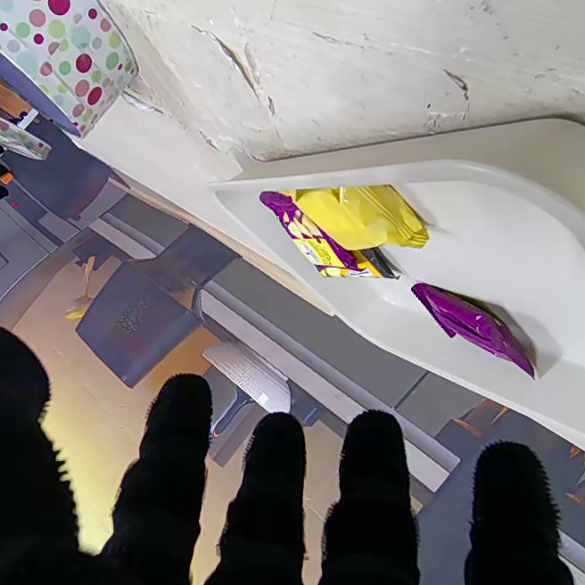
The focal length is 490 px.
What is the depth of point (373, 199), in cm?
25.6
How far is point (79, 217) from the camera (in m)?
0.888
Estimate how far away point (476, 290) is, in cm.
30.1
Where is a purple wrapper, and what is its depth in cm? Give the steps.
Position in the image: (473, 329)
Opposite edges: (415, 296), (524, 349)
Apparent size = √((524 − 415)² + (349 − 296)²) = 121 px
Physical size ≈ 7.7 cm
Distance = focal length × physical size ÷ apparent size = 490 × 7.7 ÷ 121 = 31.2 cm
